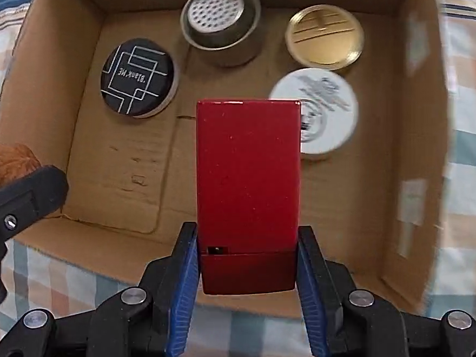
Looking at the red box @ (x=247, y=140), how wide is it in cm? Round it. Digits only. 3
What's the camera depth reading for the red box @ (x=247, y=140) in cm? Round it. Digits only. 10
